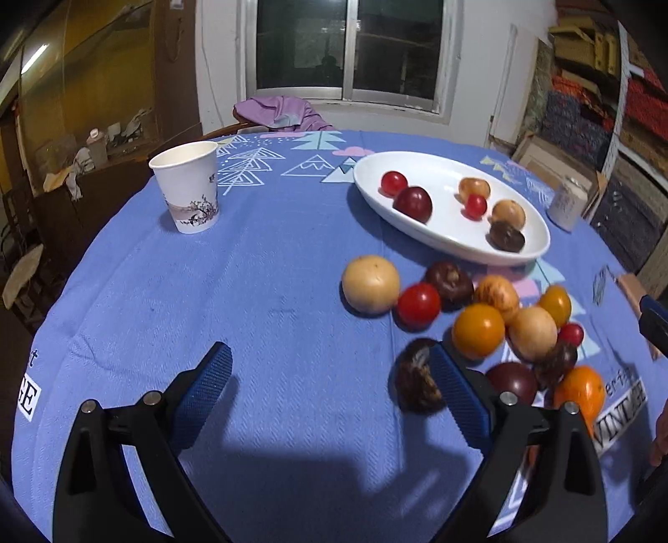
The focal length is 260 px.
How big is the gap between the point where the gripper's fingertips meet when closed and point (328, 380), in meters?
0.03

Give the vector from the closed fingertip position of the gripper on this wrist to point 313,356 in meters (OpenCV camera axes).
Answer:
(-0.010, 0.016, 0.023)

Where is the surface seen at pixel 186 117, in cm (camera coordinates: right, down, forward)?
(-69.7, -76.7, 93.4)

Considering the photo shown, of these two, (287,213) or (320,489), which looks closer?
(320,489)

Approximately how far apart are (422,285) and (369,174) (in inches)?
7.43

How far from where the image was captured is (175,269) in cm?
19.9

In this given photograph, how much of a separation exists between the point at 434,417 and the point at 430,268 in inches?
4.35

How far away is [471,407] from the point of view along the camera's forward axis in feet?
0.23

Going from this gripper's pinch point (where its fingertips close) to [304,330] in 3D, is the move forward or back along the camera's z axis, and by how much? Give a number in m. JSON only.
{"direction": "forward", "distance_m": 0.036}

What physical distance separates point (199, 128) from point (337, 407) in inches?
57.12

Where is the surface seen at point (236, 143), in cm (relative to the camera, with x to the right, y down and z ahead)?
(-19.4, -27.5, 46.0)

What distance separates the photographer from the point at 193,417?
0.07 metres

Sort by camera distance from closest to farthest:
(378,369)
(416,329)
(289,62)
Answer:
(378,369) → (416,329) → (289,62)

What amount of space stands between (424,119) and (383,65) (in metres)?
0.39

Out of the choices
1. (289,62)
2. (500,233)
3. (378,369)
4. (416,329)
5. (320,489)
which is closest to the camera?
(320,489)

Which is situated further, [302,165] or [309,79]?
[309,79]

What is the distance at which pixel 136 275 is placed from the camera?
0.615 ft

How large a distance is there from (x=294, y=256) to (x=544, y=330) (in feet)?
0.69

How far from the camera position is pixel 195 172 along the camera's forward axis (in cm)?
19.7

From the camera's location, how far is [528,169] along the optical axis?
1.05 metres

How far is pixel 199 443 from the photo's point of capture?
0.11 meters

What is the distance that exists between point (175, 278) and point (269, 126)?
97.4 cm

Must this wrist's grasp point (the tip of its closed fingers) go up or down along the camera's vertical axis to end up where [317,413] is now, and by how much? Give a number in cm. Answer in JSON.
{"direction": "down", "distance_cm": 4.1}

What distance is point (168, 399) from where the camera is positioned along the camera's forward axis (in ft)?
0.22

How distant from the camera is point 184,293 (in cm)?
18.2

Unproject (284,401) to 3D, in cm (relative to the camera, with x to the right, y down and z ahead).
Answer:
(-2.6, 7.1, 13.1)

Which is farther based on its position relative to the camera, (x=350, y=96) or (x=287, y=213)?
(x=350, y=96)
